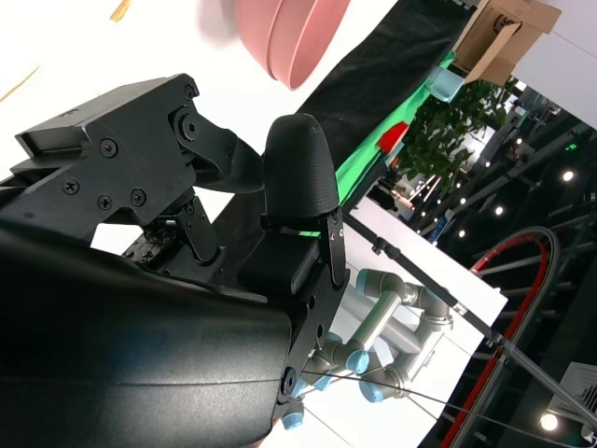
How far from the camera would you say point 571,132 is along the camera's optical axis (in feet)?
12.254

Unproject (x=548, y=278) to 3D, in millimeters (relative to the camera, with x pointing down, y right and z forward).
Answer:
(443, 2105, 3106)

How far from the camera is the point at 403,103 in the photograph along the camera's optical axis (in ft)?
2.992

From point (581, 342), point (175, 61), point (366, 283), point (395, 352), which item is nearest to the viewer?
point (175, 61)

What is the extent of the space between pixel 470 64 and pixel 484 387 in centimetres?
244.1

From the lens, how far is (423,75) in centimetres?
93.8

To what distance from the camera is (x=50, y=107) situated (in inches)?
8.22

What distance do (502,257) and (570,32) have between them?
2.966m

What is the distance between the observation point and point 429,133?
3237 millimetres

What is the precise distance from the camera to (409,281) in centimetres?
164.2

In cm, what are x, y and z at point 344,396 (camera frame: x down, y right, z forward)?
(75.1, 19.2, 162.3)

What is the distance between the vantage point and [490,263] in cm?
424.9

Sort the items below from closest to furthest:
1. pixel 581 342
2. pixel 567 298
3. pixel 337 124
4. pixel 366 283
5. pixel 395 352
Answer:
pixel 337 124 → pixel 366 283 → pixel 395 352 → pixel 581 342 → pixel 567 298

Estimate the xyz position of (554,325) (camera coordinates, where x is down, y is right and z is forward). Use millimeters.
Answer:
(809, 2077, 2982)

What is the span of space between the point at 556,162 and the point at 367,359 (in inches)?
155.06

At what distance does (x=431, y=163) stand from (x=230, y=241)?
2.820 m

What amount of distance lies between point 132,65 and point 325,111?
2.220 feet

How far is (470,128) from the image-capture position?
129.01 inches

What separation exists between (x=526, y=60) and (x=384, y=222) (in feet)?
3.568

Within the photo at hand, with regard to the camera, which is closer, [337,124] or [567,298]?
[337,124]

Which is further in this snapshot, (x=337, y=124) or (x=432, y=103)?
(x=432, y=103)

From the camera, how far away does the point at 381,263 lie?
1734mm

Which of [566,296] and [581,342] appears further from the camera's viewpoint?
[566,296]
